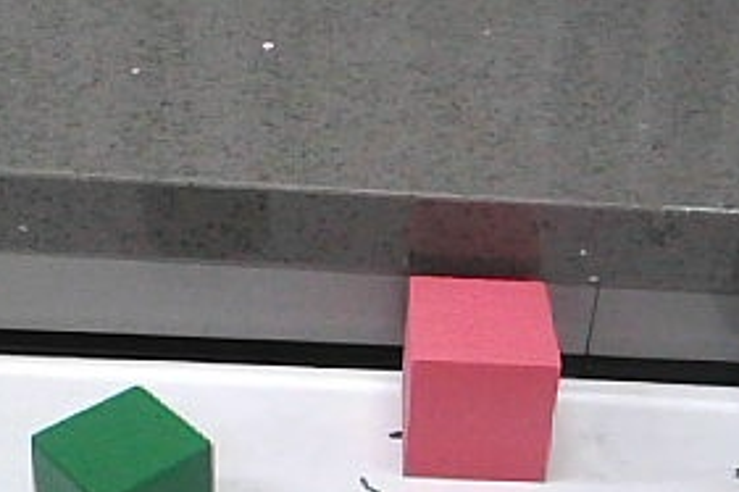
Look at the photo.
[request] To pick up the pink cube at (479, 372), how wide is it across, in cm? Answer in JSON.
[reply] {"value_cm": 6.0}
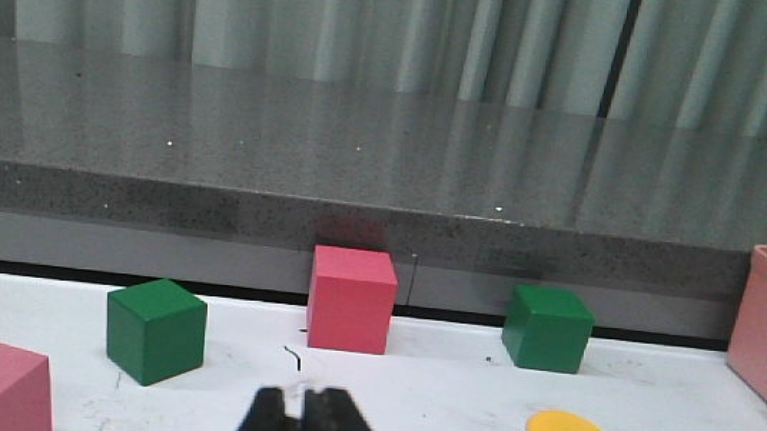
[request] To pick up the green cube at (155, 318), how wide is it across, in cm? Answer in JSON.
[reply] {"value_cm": 6.3}
